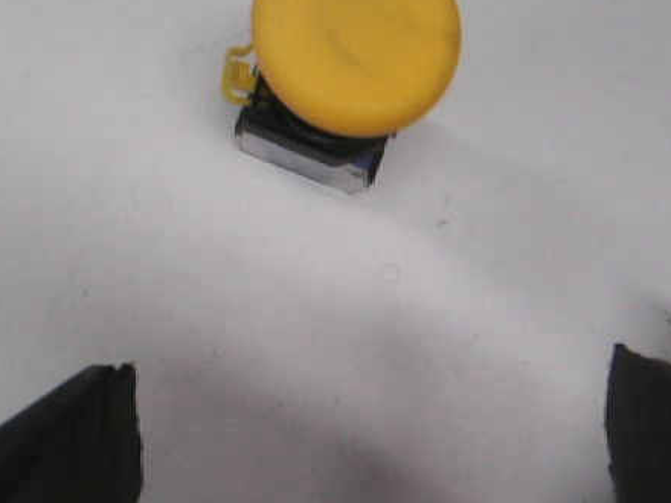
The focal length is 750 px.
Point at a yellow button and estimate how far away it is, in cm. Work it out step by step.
Position in the image: (357, 20)
Edges: (252, 30), (459, 30)
Span in pixels = 459 - 252 = 207 px
Physical span ~ 3.8 cm
Depth = focal length * physical span / span in pixels = 750 * 3.8 / 207 = 13.8 cm
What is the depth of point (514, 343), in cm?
20.9
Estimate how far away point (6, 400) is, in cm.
18.5
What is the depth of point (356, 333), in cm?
20.2
